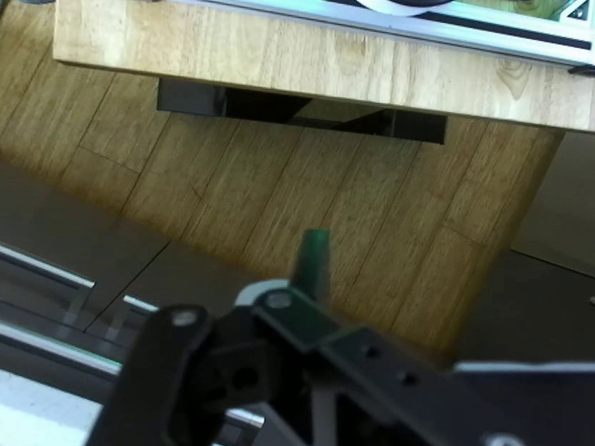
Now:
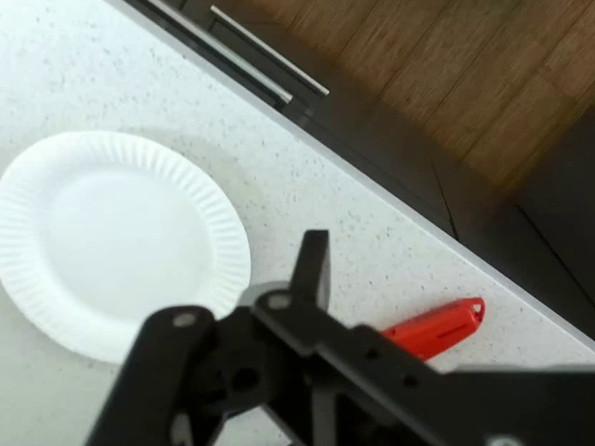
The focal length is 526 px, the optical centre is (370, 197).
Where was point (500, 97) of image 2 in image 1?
[414, 256]
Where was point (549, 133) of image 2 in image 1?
[468, 280]
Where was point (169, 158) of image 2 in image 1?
out of view
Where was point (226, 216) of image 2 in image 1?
out of view
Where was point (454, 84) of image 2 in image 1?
[367, 254]
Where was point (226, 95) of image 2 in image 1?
out of view
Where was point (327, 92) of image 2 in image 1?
hidden
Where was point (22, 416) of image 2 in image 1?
out of view
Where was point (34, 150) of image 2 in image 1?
out of view
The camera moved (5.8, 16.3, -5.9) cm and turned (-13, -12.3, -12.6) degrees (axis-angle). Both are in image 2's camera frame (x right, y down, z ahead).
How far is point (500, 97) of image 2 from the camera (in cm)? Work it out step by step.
Match in image 1: (414, 256)
Lens distortion: small
Corrected for the turn = (414, 256) rotated by (13, 12.3, 12.6) degrees = (530, 158)
Disparity in y = 158 − 97 = 61 px
Pixels from centre = 158 − 197 = -39 px
Depth = (focal length × move down − pixels from centre × move ahead) ÷ disparity = (526 × 16.3 − (-39) × (-5.9)) ÷ 61 = (8573.8 − 230.1) ÷ 61 = 8343.7 ÷ 61 = 136.8 cm
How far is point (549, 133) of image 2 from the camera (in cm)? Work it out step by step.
Match in image 1: (468, 280)
Lens distortion: small
Corrected for the turn = (468, 280) rotated by (13, 12.3, 12.6) degrees = (580, 195)
Disparity in y = 195 − 133 = 62 px
Pixels from centre = 195 − 197 = -2 px
Depth = (focal length × move down − pixels from centre × move ahead) ÷ disparity = (526 × 16.3 − (-2) × (-5.9)) ÷ 62 = (8573.8 − 11.8) ÷ 62 = 8562 ÷ 62 = 138.1 cm
